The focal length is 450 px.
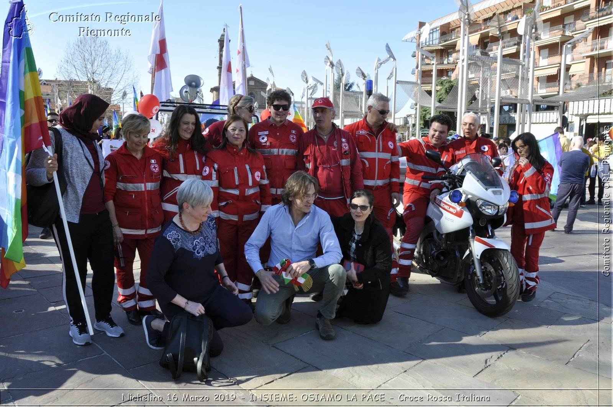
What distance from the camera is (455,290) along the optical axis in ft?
16.1

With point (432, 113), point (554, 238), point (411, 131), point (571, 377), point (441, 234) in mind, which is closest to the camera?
point (571, 377)

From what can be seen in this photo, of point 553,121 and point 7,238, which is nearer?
point 7,238

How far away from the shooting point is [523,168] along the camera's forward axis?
468 cm

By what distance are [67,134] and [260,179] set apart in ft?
5.36

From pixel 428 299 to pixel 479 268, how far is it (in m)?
0.74

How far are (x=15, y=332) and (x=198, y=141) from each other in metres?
2.18

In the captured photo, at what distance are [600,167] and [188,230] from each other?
1145 cm

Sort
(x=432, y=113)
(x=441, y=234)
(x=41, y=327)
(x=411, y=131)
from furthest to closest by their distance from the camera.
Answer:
(x=411, y=131) → (x=432, y=113) → (x=441, y=234) → (x=41, y=327)

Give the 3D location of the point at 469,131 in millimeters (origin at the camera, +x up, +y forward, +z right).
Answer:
(809, 4992, 1816)

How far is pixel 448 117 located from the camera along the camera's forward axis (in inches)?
203

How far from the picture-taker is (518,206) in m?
4.69

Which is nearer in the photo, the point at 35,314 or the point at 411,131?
the point at 35,314

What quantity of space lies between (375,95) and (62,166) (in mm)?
3041

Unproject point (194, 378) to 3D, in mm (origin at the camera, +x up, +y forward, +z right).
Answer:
(-1148, 2926, -731)

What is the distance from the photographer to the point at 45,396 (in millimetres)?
2680

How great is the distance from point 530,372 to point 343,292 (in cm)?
159

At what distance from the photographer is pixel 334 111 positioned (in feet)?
15.8

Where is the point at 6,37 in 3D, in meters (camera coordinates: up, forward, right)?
(1.18, 3.18, -2.13)

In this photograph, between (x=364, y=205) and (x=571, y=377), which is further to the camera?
(x=364, y=205)

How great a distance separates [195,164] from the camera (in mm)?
4008

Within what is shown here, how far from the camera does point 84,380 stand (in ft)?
9.44

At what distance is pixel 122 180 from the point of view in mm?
3666
